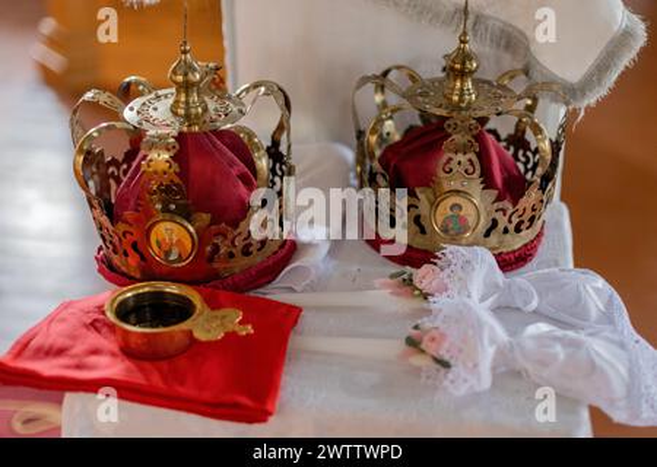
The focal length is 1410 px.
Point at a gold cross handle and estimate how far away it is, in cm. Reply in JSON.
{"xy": [219, 324], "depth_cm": 132.6}
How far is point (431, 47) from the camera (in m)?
1.654
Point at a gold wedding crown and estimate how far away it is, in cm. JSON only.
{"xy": [161, 181], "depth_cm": 139.2}
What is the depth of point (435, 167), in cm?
146.8
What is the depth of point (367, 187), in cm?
154.1
